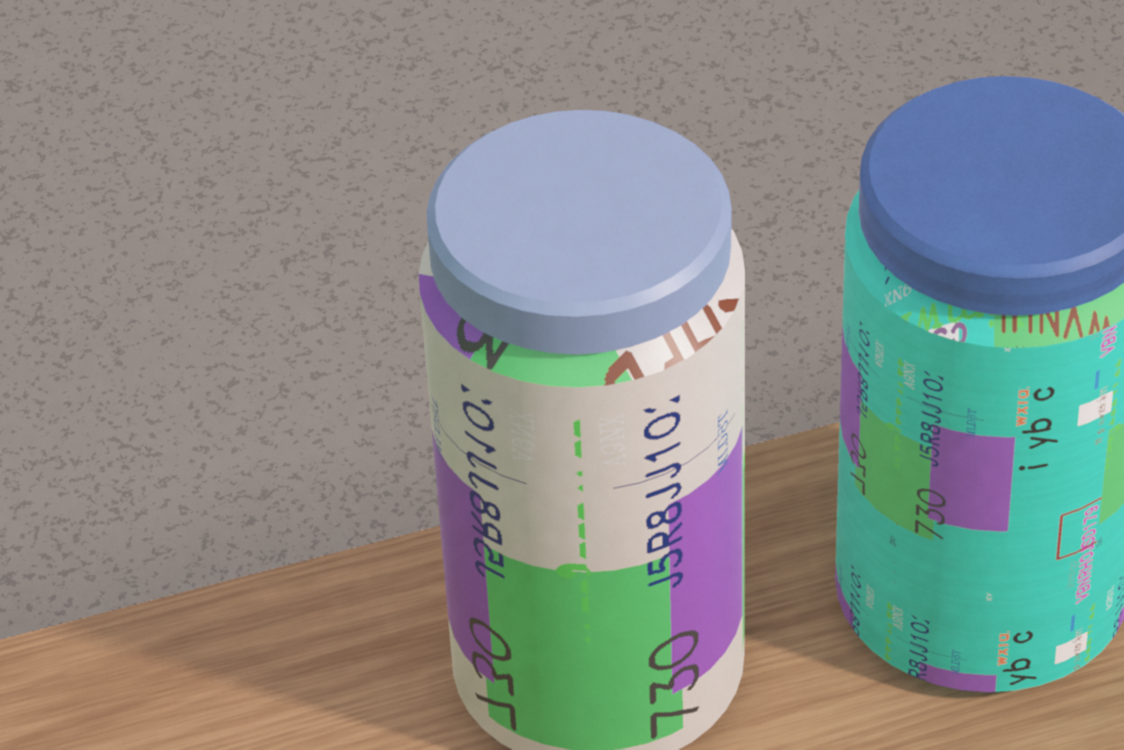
Which is the more faraway one, the jar located at x=588, y=431 or the surface at x=219, y=590?
The surface at x=219, y=590.
From this vantage point, how far off is the surface at x=163, y=54, in meters?
Roughly 2.5 meters.
Tell me how far it is between the surface at x=328, y=288 and the jar located at x=588, y=431. Use meters.
Roughly 1.5 meters.
